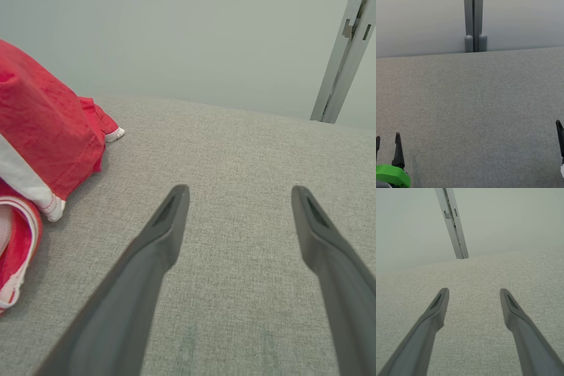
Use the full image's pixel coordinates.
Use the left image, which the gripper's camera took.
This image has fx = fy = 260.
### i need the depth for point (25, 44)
Roughly 27.8 inches

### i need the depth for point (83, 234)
Roughly 8.7 inches

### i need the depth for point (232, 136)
Roughly 13.1 inches

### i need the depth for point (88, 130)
Roughly 9.5 inches

